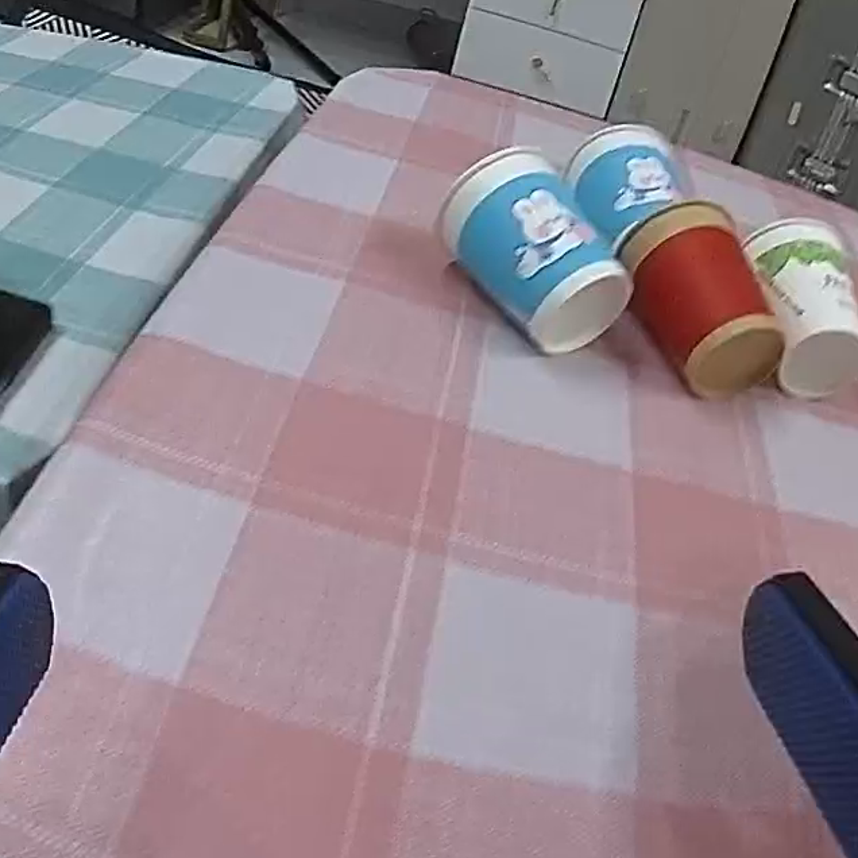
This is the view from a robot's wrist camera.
Where along the depth axis is the red cup seen at (698,292), counting from the camera? In millimeters, please.
=> 399 millimetres
Tell me how long the red cup seen at (698,292) is, end to end. In millimeters, please.
=> 102 millimetres
